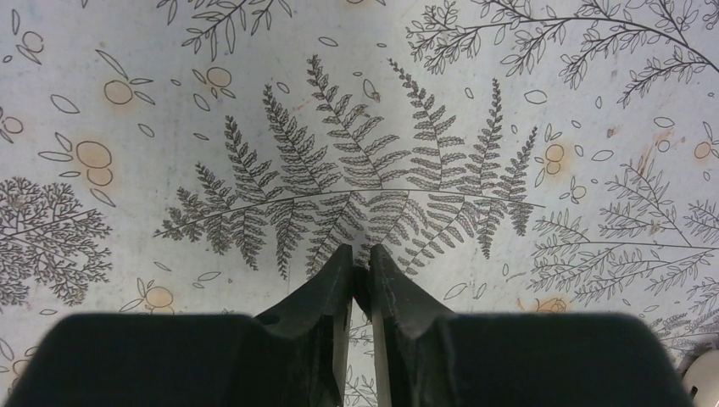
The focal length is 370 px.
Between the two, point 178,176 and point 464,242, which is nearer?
point 178,176

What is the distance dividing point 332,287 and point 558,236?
4.99 inches

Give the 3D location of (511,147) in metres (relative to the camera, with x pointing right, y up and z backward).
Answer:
(0.063, 0.025, -0.155)

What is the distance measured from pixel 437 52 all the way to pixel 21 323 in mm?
192

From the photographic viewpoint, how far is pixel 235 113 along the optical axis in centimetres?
13.2

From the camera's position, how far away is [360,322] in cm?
16.9

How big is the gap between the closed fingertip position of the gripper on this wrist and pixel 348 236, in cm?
1.0

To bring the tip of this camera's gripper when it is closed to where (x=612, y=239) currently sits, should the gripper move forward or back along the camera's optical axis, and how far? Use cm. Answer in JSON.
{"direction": "forward", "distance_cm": 3.0}

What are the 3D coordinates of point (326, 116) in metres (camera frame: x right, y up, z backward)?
(-0.014, 0.034, -0.138)

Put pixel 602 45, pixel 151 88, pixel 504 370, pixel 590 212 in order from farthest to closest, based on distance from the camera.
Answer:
pixel 590 212
pixel 602 45
pixel 151 88
pixel 504 370

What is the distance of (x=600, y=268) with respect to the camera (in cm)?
18.4

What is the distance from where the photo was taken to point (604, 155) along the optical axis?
16.4 cm

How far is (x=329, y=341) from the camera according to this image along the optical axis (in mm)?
75

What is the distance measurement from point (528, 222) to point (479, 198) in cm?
2.9

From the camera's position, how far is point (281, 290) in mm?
157

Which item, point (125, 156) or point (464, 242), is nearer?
point (125, 156)

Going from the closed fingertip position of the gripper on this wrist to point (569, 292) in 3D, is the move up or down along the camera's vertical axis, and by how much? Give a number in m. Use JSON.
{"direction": "down", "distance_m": 0.025}

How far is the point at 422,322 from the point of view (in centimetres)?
7.4

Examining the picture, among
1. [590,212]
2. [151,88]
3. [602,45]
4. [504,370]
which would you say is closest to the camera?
[504,370]

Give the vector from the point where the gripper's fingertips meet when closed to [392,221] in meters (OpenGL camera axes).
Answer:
(0.014, 0.012, -0.007)

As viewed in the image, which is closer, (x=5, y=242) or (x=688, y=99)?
(x=5, y=242)

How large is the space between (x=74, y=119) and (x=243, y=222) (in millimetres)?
66

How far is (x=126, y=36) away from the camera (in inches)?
4.69

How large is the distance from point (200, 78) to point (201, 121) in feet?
0.05

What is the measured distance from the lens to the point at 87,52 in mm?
119

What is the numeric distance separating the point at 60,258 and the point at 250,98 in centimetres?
9.4

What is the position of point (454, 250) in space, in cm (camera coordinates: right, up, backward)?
(4.1, -1.9, -16.6)
